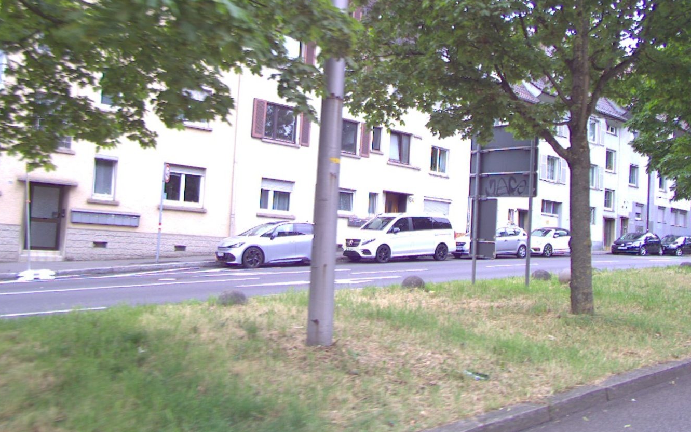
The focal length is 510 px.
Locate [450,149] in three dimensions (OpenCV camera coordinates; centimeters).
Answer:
(573, -353, 2826)

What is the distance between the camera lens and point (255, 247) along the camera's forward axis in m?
16.6

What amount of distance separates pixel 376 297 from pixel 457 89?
135 inches

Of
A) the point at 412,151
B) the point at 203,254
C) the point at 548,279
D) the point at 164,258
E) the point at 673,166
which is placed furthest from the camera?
the point at 412,151

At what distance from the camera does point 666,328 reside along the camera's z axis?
6.36 meters

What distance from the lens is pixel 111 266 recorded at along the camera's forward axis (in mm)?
15325

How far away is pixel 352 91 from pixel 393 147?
17236 millimetres

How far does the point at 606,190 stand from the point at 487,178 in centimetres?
3153

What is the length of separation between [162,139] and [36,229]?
16.3ft

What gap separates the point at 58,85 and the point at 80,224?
502 inches

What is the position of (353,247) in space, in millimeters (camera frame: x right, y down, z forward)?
(304, 1155, 19738)

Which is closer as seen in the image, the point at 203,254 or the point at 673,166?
the point at 673,166

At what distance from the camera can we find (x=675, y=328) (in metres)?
6.42

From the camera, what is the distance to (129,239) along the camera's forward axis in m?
17.5

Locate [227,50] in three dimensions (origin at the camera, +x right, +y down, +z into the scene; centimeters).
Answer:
(-66, -89, 282)

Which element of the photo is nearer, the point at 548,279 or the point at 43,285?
the point at 43,285

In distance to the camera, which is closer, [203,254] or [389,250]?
[203,254]

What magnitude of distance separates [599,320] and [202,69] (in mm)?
5755

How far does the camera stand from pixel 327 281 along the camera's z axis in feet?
17.5

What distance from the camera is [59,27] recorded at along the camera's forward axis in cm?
256

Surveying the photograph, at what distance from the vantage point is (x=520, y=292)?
364 inches

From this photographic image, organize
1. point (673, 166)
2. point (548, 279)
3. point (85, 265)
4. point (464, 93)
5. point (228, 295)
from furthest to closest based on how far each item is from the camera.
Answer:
point (85, 265) → point (673, 166) → point (548, 279) → point (464, 93) → point (228, 295)

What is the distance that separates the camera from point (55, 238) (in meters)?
16.6
